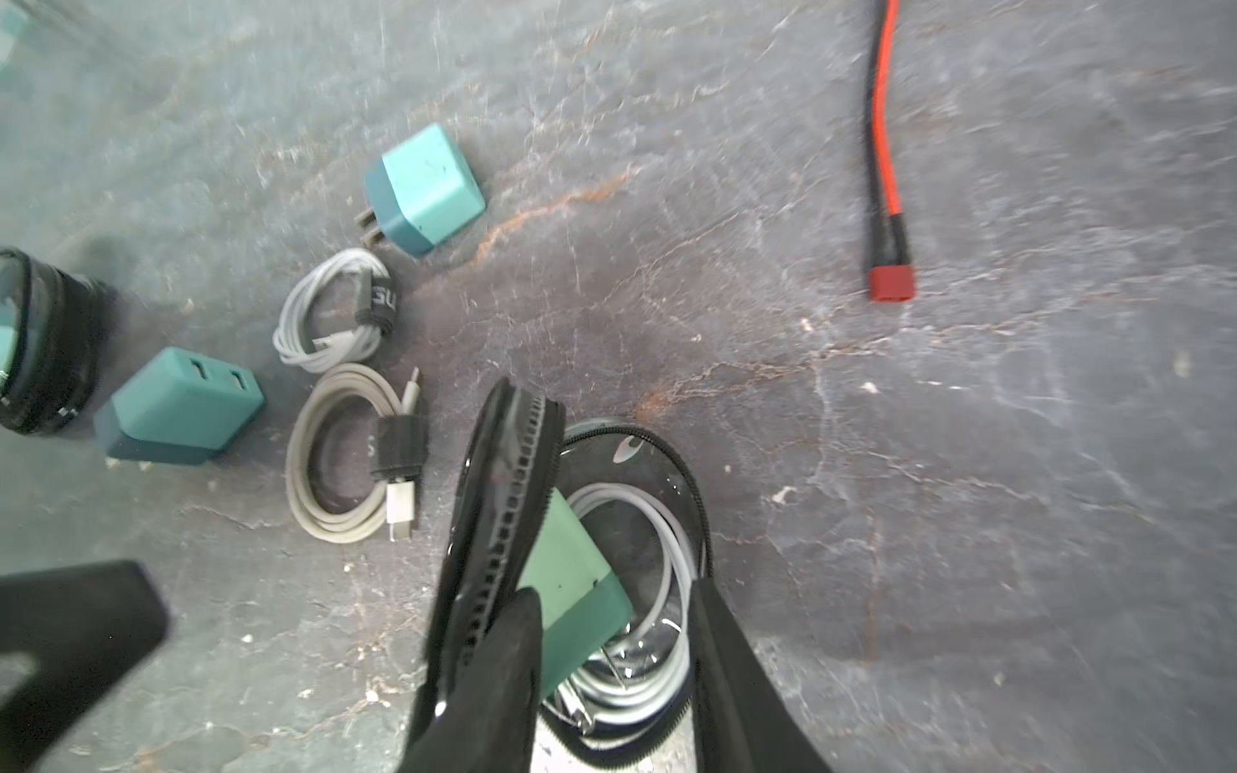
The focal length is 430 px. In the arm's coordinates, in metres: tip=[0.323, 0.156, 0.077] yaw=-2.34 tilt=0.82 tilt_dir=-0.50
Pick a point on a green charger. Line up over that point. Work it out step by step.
Green charger: pixel (569, 554)
Where the gripper would land: (659, 585)
Error right in the image ≈ -0.023 m
Error up in the image ≈ 0.011 m
Image right, in the arm's axes = (cos(yaw), sin(yaw)) = (cos(-2.34), sin(-2.34)) = (-0.696, -0.718)
Image up, in the arm's axes = (-sin(yaw), cos(yaw)) = (0.718, -0.696)
Move = error right × image right + error up × image up = -0.023 × (-0.696, -0.718) + 0.011 × (0.718, -0.696) = (0.024, 0.009) m
Target = tip + move = (0.323, 0.156) + (0.024, 0.009) = (0.347, 0.165) m
Distance to move = √(0.024² + 0.009²) = 0.026 m
Lined up already (within 0.02 m)? 0.026 ≥ 0.02, so no
